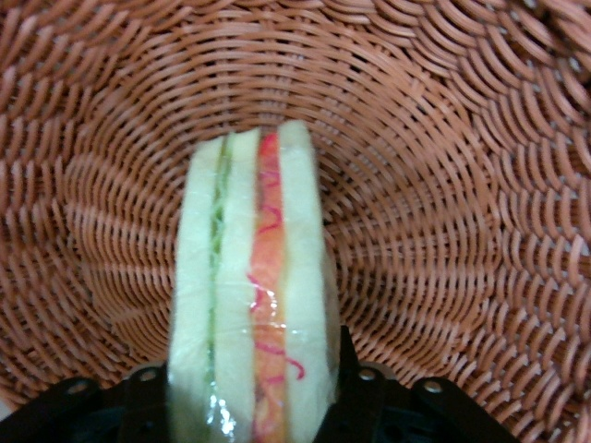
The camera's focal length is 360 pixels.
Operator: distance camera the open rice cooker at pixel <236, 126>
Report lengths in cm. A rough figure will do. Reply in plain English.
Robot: I can't see the open rice cooker here.
Operator: Locate the woven basket floor with one point.
Robot: <443, 185>
Operator: Where in the image can you see a sandwich?
Robot: <250, 305>
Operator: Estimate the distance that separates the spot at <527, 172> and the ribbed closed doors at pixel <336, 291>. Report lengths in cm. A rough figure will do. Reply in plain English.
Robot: The camera can't see the ribbed closed doors from here.
